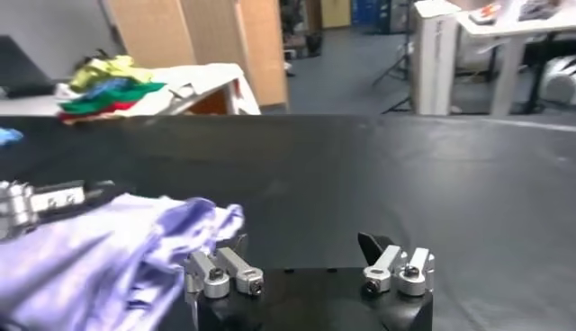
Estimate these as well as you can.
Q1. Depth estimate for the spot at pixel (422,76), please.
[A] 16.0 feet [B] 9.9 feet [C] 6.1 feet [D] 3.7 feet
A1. D

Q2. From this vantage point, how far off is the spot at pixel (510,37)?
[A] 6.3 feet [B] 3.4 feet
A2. B

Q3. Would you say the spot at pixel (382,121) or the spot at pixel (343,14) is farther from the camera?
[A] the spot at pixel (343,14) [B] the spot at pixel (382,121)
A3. A

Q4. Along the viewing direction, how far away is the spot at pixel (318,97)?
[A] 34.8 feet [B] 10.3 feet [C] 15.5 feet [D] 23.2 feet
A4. B

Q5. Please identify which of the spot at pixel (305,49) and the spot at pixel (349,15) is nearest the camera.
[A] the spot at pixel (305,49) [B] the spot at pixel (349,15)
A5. A

